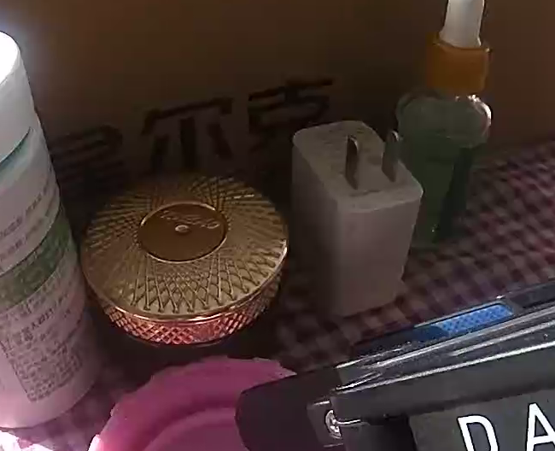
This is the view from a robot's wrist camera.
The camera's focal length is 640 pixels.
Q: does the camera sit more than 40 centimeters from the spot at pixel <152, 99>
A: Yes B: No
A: B
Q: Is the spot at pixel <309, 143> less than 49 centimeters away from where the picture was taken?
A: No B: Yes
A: B
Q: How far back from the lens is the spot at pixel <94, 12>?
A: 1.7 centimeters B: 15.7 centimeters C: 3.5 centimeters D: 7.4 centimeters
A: B
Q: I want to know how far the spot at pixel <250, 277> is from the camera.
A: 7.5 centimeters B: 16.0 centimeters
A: B
